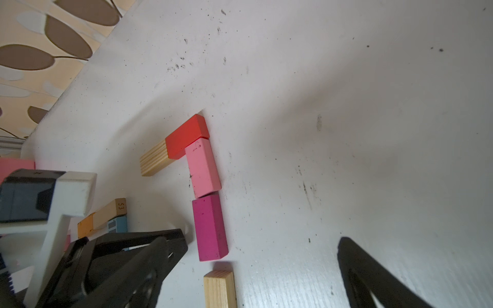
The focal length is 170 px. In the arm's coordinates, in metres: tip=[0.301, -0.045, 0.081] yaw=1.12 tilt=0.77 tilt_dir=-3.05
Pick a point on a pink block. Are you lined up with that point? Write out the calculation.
Pink block: pixel (208, 214)
Going straight down, the gripper lands at: (287, 222)
Offset right in the image ≈ -0.084 m
Offset up in the image ≈ 0.003 m
Image right, in the arm's axes = (cos(yaw), sin(yaw)) = (cos(1.12), sin(1.12)) = (0.436, 0.900)
Image up, in the arm's axes = (-sin(yaw), cos(yaw)) = (-0.900, 0.436)
Move = offset right · image right + offset up · image up = -0.084 · (0.436, 0.900) + 0.003 · (-0.900, 0.436) = (-0.039, -0.074) m
Goal = tip + move = (0.301, -0.045) + (-0.039, -0.074) = (0.262, -0.119) m
Length of the move = √((-0.039)² + (-0.074)²) = 0.084 m
Lined up (within 0.02 m)? 0.084 ≥ 0.02, so no
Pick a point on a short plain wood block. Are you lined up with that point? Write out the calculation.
Short plain wood block: pixel (154, 159)
Going straight down, the gripper lands at: (287, 222)
Offset right in the image ≈ -0.182 m
Offset up in the image ≈ 0.064 m
Image right, in the arm's axes = (cos(yaw), sin(yaw)) = (cos(1.12), sin(1.12)) = (0.436, 0.900)
Image up, in the arm's axes = (-sin(yaw), cos(yaw)) = (-0.900, 0.436)
Move = offset right · image right + offset up · image up = -0.182 · (0.436, 0.900) + 0.064 · (-0.900, 0.436) = (-0.137, -0.136) m
Goal = tip + move = (0.301, -0.045) + (-0.137, -0.136) = (0.164, -0.181) m
Length of the move = √((-0.137)² + (-0.136)²) = 0.193 m
Lined up (within 0.02 m)? 0.193 ≥ 0.02, so no
